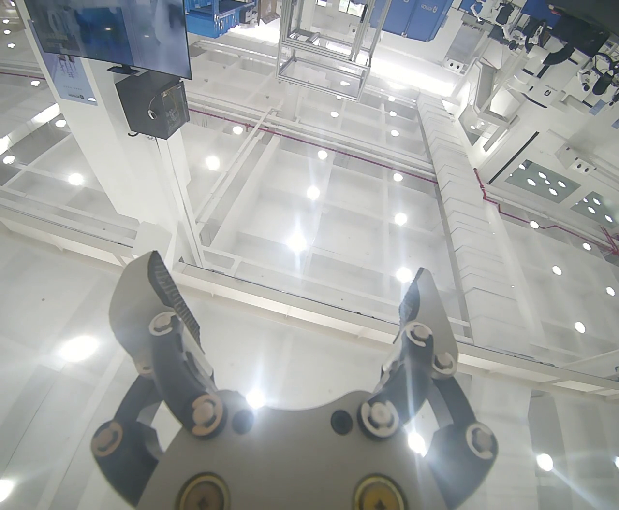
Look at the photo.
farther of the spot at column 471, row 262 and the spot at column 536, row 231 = spot at column 536, row 231
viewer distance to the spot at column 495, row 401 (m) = 2.38
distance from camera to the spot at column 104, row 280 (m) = 2.94
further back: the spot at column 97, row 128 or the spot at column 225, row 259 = spot at column 225, row 259
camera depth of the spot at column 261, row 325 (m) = 2.99
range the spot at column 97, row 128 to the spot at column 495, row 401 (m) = 4.26
